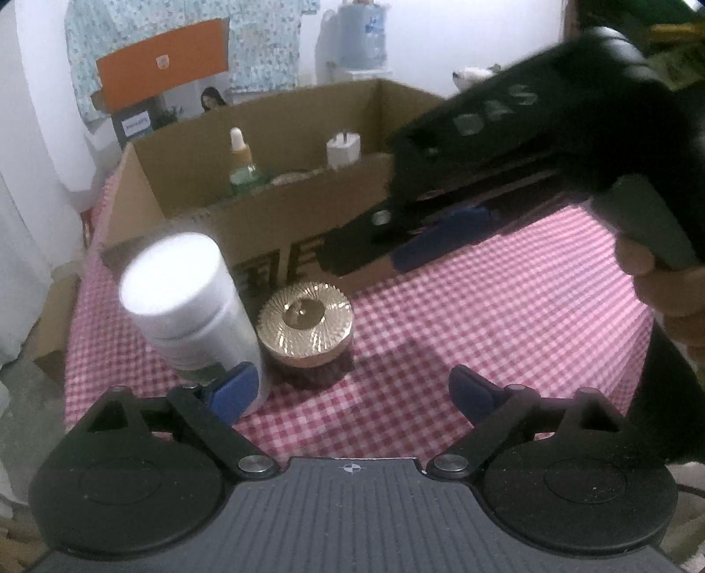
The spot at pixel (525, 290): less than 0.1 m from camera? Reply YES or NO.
NO
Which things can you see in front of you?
I can see a white bottle, a container with a gold lid, an open cardboard box with a dropper bottle and a white plug-like item in it, a checkered tablecloth, and a black device held by a hand.
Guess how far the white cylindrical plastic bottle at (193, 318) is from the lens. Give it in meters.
Around 0.113 m
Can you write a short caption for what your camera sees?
An open gripper reaches over a checkered tablecloth towards a white bottle and a gold-lidded container beside a cardboard box.
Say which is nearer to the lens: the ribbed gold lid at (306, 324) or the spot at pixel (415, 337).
The ribbed gold lid at (306, 324)
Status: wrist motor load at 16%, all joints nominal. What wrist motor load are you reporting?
16%
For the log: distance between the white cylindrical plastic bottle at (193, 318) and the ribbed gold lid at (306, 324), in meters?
Around 0.072 m
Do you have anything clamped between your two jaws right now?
No, my jaws are open and nothing is clamped between them.
